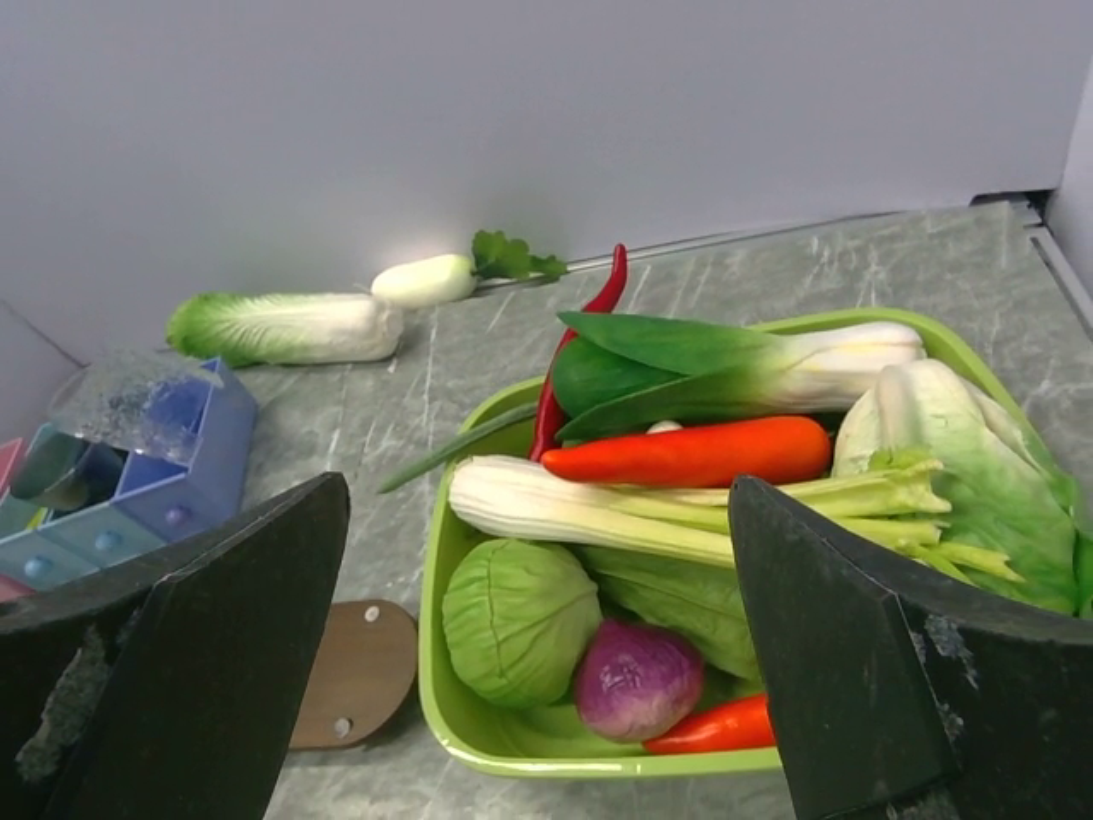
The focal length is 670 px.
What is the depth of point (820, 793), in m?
0.097
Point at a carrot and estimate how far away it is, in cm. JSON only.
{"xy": [776, 448], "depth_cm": 39.7}
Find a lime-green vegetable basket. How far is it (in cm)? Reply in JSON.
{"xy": [540, 735], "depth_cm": 40.7}
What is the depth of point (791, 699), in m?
0.109
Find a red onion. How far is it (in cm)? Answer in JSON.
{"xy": [639, 675], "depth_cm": 35.1}
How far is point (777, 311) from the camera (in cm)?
59.3
